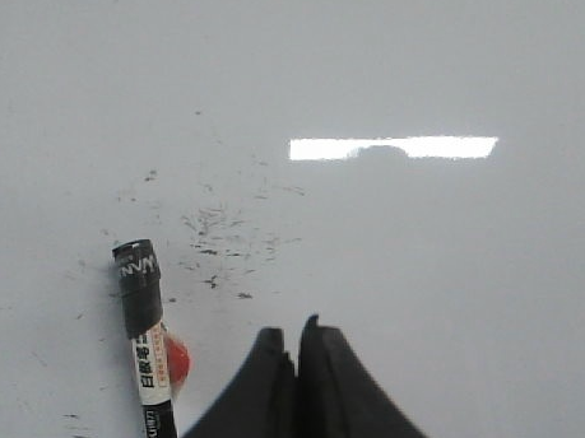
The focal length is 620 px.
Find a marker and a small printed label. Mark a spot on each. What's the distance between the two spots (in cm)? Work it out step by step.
Marker: at (139, 271), depth ≈ 30.5 cm
Small printed label: at (147, 346), depth ≈ 31.0 cm
Difference across the image ≈ 3.8 cm
Depth difference = 31.0 - 30.5 = 0.5 cm
Distance = √(difference across the image² + depth difference²) = √(3.8² + 0.5²) = 3.8 cm
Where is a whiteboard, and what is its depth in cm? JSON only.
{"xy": [91, 102], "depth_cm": 32.4}
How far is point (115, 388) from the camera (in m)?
0.338
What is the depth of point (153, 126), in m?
0.327
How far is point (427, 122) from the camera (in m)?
0.336
